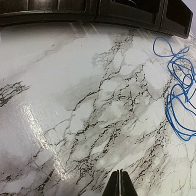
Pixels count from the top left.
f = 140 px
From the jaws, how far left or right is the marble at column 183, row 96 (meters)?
Right 0.107 m
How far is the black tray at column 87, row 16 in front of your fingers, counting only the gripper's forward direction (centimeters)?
~10.2 cm
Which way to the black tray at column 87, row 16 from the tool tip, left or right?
Left
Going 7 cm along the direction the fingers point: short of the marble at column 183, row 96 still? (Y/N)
Y
